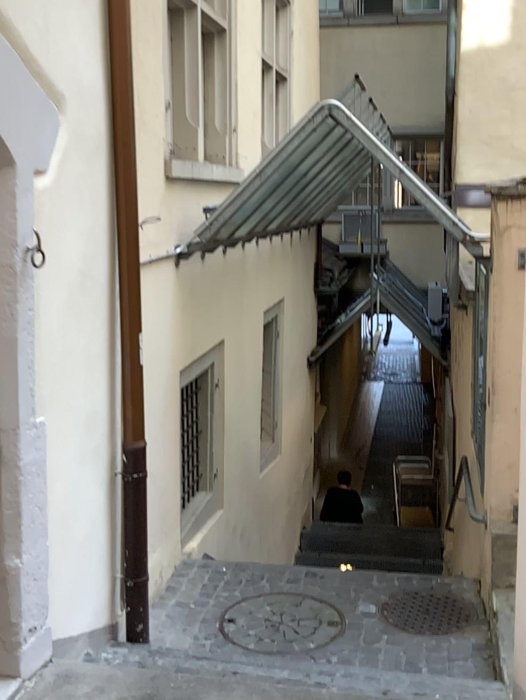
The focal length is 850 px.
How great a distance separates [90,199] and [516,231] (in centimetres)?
218

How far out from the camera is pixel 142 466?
4037 millimetres

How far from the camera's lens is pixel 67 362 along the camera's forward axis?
342 centimetres

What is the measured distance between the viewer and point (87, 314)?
3.53m

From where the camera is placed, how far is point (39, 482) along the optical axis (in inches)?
125

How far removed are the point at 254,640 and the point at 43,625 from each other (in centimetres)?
128

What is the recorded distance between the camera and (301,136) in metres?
4.81

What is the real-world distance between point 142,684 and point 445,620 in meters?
2.09

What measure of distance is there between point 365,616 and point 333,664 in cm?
113

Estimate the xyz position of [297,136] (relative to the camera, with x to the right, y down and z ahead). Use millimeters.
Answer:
(201, -1236, 4809)

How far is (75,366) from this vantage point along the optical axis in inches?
137

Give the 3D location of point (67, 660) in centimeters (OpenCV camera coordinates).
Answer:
(-75, 119, 338)

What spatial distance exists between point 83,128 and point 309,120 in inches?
69.2

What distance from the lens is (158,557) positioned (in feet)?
15.7

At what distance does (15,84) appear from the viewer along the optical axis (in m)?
2.75

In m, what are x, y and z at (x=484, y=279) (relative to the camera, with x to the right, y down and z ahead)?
(1.21, -0.38, 4.53)

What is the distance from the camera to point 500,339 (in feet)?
14.5
